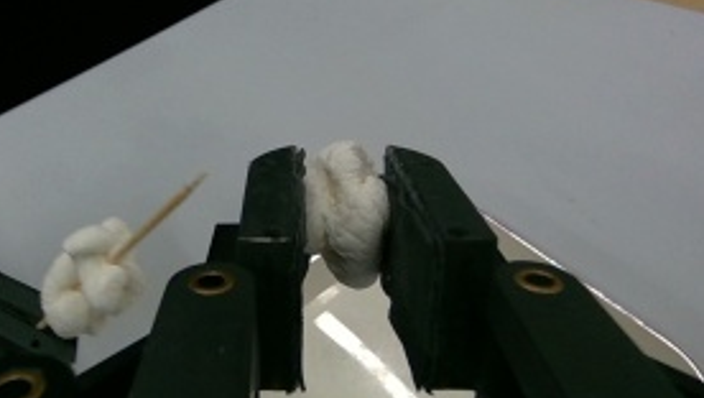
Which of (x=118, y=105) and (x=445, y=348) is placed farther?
(x=118, y=105)

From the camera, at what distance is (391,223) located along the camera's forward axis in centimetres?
9.3

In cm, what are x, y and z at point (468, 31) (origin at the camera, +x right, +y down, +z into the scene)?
(8.2, -11.9, 39.6)

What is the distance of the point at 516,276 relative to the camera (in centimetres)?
7.2

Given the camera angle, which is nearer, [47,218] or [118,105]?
[47,218]

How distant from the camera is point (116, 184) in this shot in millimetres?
354

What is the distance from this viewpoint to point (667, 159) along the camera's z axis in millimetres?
286

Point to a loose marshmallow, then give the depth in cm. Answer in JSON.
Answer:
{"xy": [345, 210], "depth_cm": 9.2}

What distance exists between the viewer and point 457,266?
0.244 ft

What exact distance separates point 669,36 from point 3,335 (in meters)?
0.387

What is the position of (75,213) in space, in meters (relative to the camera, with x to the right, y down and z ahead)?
(-0.179, 0.009, 0.343)

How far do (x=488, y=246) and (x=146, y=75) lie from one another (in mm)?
433

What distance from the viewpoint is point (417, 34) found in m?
0.408

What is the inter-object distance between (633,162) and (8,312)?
29.4 centimetres

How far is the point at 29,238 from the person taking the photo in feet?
1.099

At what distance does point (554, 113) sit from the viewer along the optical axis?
0.324 metres

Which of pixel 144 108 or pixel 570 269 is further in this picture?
pixel 144 108

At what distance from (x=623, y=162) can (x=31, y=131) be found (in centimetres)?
41.6
